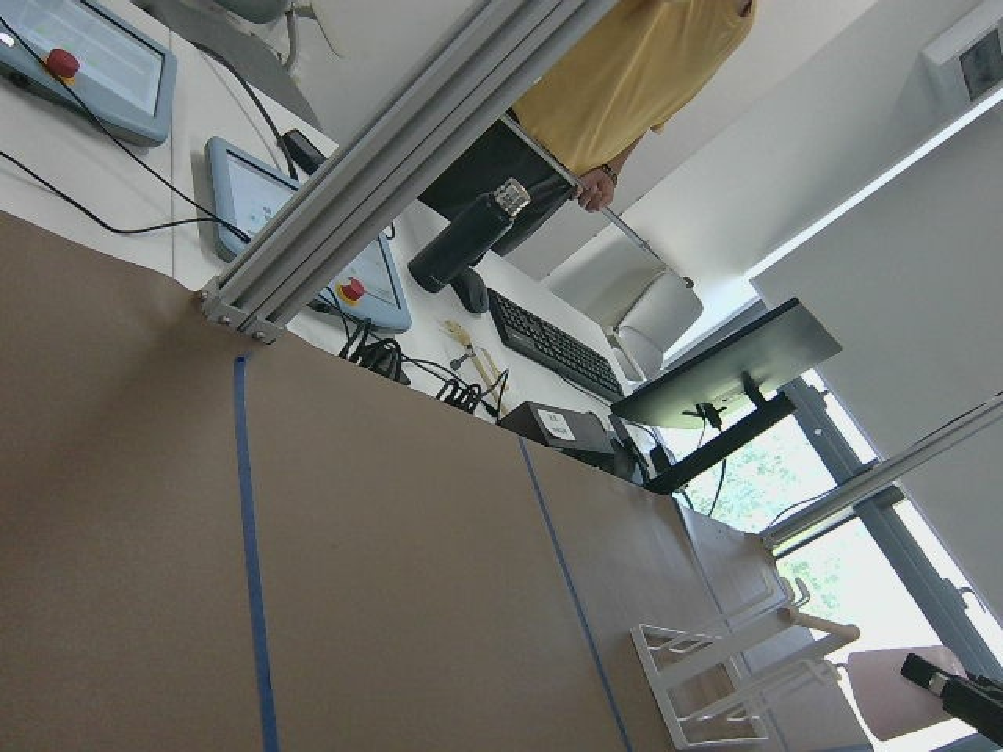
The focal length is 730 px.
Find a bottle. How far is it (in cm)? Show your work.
Pixel: (486, 220)
Opposite edges: (418, 282), (522, 186)
Apparent span = sqrt((522 - 418)^2 + (282 - 186)^2) = 142 px
Physical span: about 22.9 cm
Distance from the camera = focal length * physical span / apparent span = 730 * 22.9 / 142 = 117.7 cm
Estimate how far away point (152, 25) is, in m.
1.039
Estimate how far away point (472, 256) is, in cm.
119.3
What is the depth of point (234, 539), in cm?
48.4
